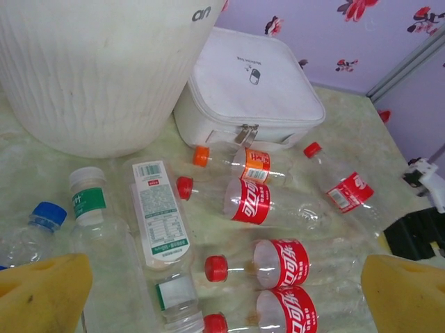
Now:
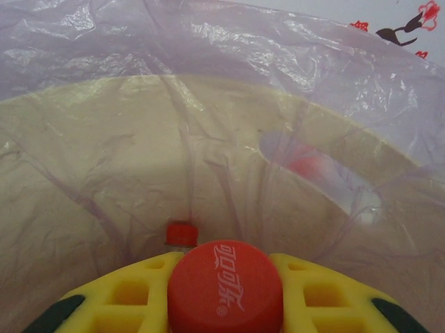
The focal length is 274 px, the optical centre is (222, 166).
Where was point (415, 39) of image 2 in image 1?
out of view
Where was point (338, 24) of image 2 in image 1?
out of view
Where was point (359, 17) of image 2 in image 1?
out of view
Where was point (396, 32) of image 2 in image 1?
out of view
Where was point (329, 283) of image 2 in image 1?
moved
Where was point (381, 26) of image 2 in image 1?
out of view
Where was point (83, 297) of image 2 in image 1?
on the gripper
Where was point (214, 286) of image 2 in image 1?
moved
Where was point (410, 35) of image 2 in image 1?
out of view
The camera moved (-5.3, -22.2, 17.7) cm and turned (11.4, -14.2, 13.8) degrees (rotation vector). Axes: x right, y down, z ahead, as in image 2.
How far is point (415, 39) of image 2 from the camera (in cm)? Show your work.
In image 1: out of view, so can't triangulate
Depth by eye ≈ 27.5 cm
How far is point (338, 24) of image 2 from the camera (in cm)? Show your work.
In image 1: out of view, so can't triangulate
Depth by eye ≈ 24.2 cm
